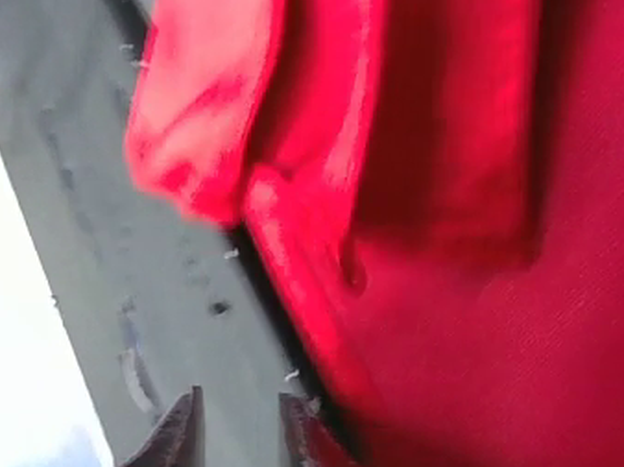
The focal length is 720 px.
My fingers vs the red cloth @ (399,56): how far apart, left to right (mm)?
Right by 24 millimetres

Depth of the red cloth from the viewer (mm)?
105 millimetres

